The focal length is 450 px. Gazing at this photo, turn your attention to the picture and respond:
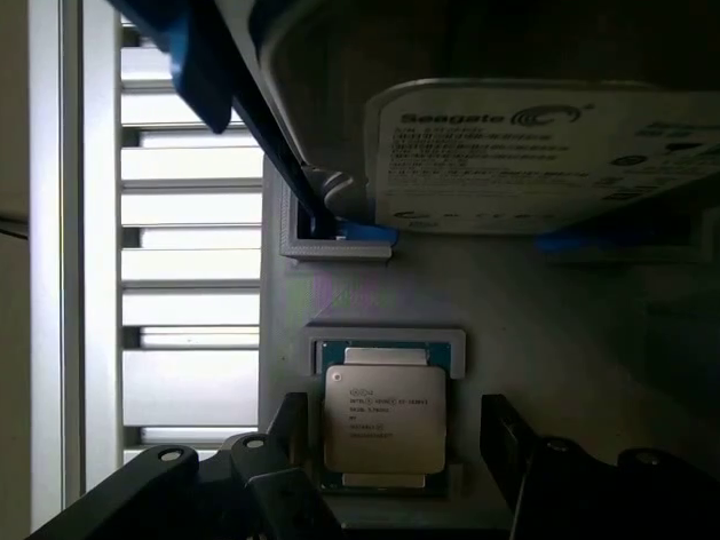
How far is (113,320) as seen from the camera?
178mm

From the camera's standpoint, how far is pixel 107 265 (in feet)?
0.585

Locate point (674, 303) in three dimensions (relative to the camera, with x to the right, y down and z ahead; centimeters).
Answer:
(11.6, 1.2, 16.4)

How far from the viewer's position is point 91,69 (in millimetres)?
180

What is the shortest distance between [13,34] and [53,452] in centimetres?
17.2

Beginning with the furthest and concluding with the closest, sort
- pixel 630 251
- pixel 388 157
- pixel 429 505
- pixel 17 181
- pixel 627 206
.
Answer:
pixel 17 181 → pixel 429 505 → pixel 630 251 → pixel 627 206 → pixel 388 157

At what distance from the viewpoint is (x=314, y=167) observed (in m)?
0.081

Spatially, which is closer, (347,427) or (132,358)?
(347,427)

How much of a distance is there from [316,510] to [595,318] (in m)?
0.135

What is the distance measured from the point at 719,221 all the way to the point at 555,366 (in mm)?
82

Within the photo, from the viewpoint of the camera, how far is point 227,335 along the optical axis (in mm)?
177

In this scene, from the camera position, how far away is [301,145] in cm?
6.9

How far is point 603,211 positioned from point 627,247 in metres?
0.036

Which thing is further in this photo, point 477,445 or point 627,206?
point 477,445

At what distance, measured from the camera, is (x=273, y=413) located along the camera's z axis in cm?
16.9

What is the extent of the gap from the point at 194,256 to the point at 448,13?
15.9 centimetres

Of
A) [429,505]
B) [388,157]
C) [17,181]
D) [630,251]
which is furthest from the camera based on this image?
[17,181]

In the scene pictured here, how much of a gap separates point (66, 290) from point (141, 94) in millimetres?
84

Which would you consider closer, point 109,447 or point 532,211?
point 532,211

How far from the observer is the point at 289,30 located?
0.130 feet

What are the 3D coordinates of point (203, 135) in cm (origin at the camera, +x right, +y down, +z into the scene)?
(-6.3, -5.4, 18.0)

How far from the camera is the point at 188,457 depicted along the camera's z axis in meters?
0.096

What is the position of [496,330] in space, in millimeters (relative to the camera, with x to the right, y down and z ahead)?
(51, 23, 169)
